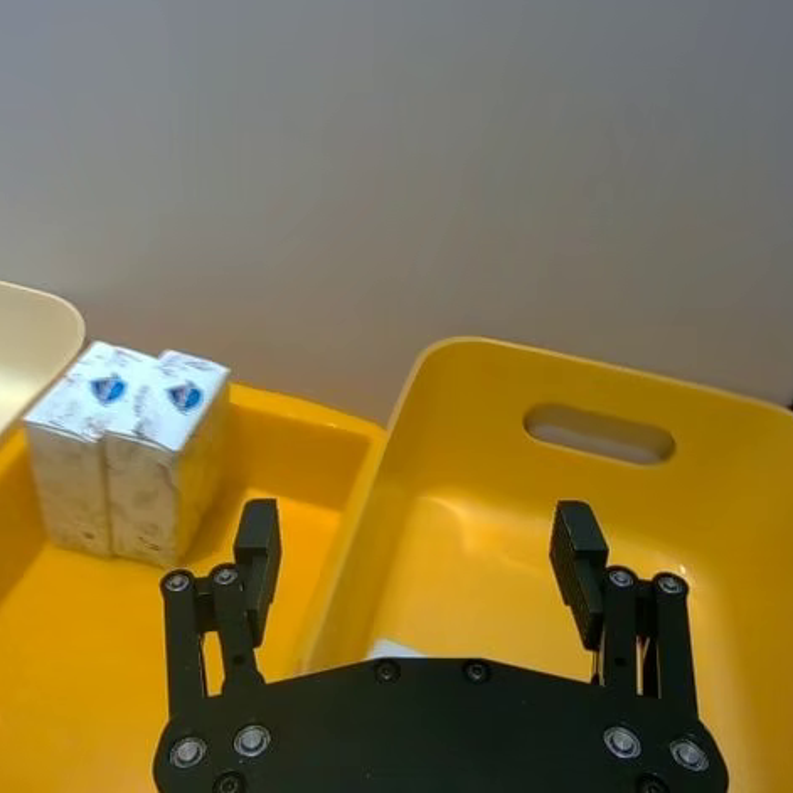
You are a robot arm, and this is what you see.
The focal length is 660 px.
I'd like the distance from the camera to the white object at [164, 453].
28.7 cm
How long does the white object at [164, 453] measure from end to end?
11.1 cm
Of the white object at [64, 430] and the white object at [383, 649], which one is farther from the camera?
the white object at [383, 649]
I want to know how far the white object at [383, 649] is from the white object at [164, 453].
14.9 cm
